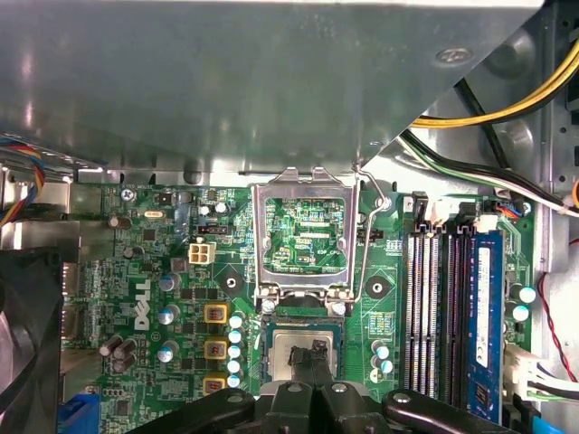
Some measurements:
the spot at pixel (361, 93) camera depth:
7.5cm
the spot at pixel (441, 174) camera depth:
19.2cm
the spot at pixel (560, 139) camera depth:
18.9cm
